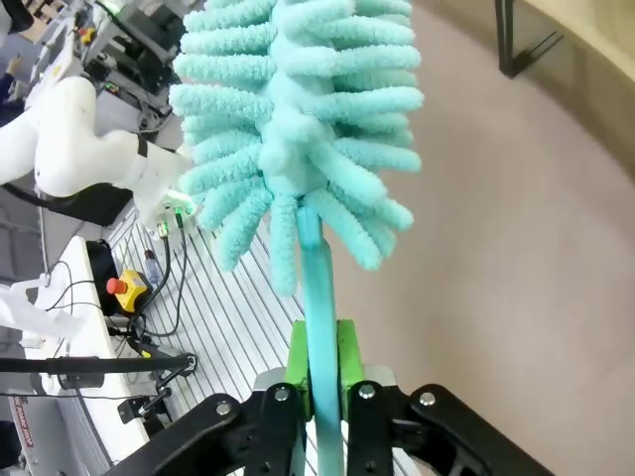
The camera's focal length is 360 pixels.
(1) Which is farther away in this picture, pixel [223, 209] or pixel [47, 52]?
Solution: Pixel [47, 52].
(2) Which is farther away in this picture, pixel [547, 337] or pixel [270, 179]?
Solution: Pixel [547, 337].
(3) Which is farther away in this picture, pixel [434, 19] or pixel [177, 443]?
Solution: Pixel [434, 19].
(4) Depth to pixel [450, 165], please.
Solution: ~435 mm.
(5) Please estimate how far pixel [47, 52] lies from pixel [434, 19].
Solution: ~2789 mm.
